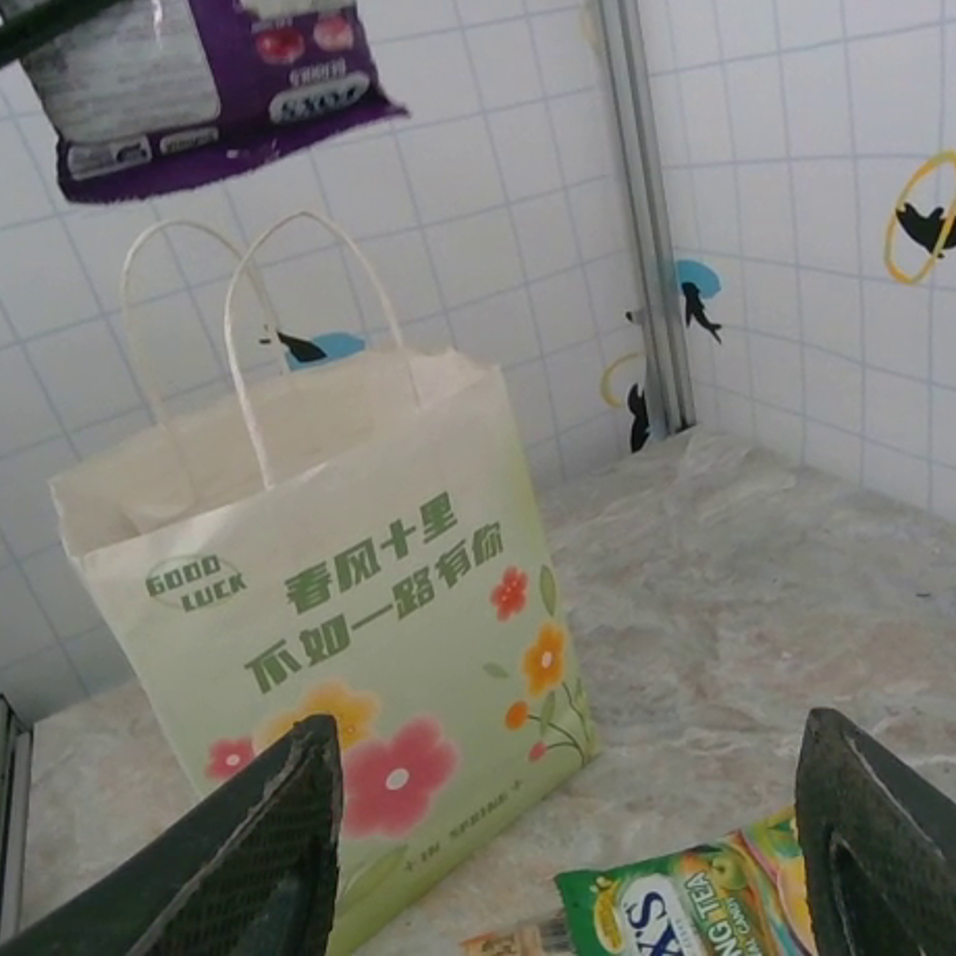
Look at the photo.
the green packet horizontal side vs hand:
right
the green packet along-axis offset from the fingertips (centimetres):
18.1
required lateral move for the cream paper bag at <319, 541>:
left
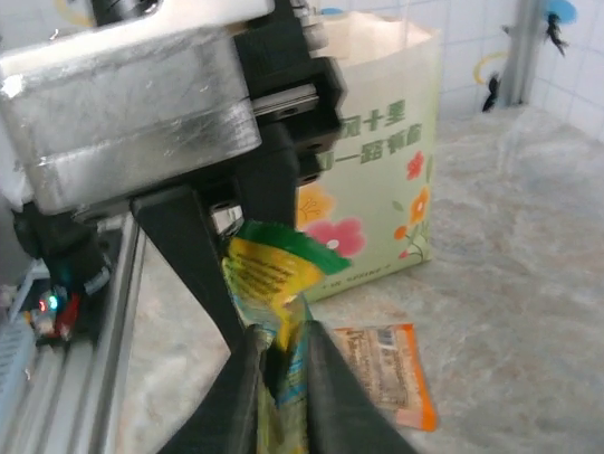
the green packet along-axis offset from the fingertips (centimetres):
2.5
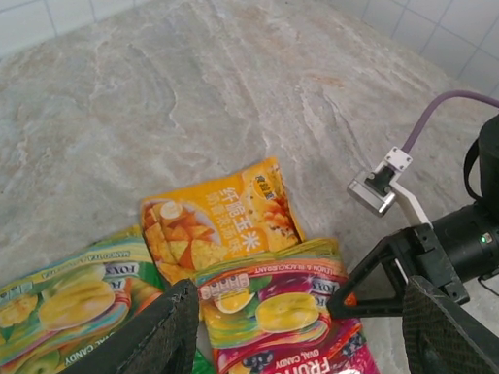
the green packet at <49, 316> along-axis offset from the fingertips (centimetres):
13.0
